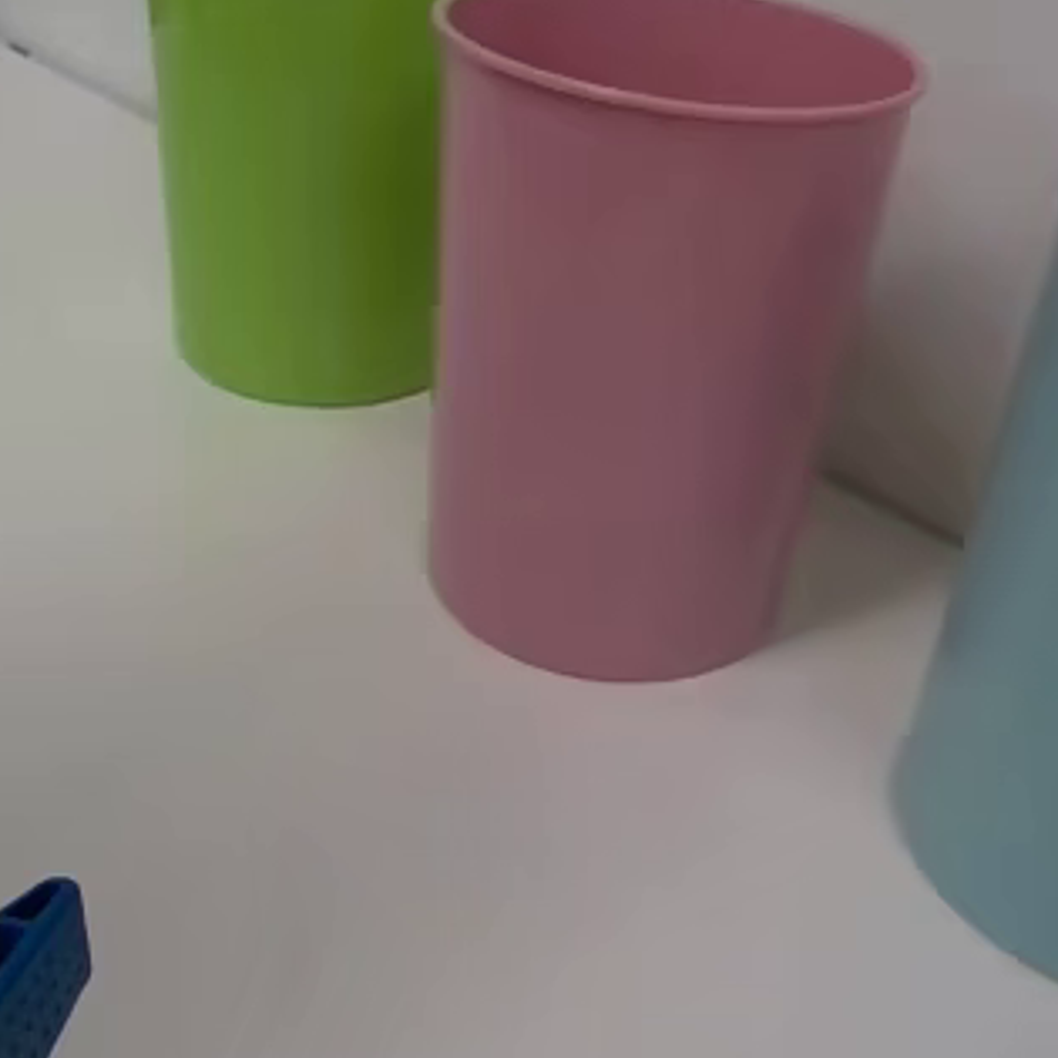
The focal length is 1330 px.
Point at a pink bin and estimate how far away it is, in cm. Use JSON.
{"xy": [653, 263], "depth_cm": 39.7}
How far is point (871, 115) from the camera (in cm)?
38.0
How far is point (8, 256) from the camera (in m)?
0.73
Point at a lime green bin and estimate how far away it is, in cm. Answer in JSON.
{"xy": [293, 55], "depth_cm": 53.8}
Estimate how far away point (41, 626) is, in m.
0.49
